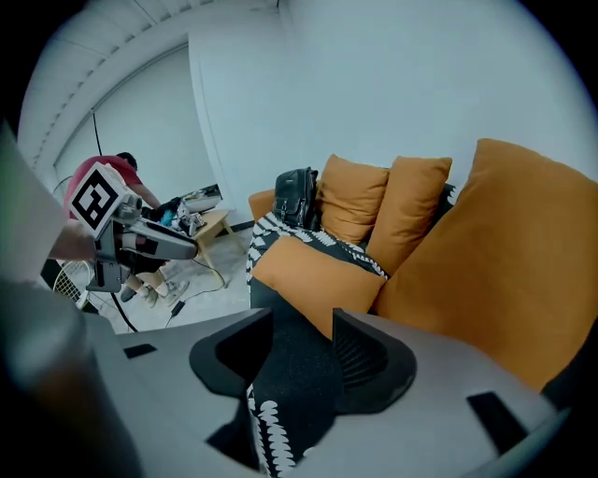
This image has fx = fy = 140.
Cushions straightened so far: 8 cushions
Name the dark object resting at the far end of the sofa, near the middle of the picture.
a black bag
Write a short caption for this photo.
Gripper reaching over a cushioned sofa
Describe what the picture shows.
A wide-angle view from a gripper shows a sofa with orange cushions, a patterned black and white cover and a black bag, while a person in a red top bends near a small wooden table on the left.
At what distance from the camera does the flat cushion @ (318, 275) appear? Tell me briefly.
Maybe 32.5 centimeters.
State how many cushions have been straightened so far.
8 cushions
